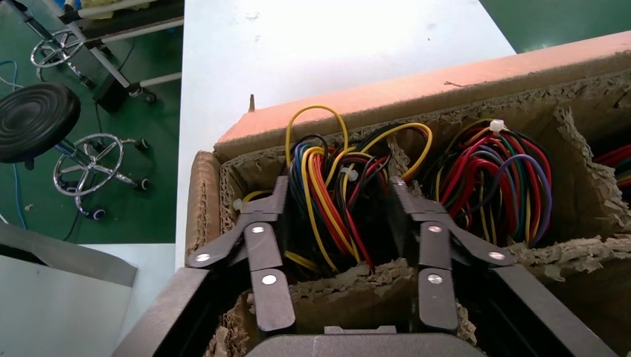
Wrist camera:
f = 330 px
Input: Determine whether the point at (572, 288) is positioned at a distance of less than 100 millimeters from the camera.
Output: no
Input: Depth to the point at (613, 322), please. Answer in millimeters. Roughly is fine.
Output: 169
Input: Along the camera's viewing axis, how much farther is the point at (327, 25) than the point at (609, 195)? Answer in millimeters. Roughly is fine.
Output: 466
Input: Between the point at (205, 165) and the point at (63, 136), which is nearer the lens?
Output: point at (205, 165)
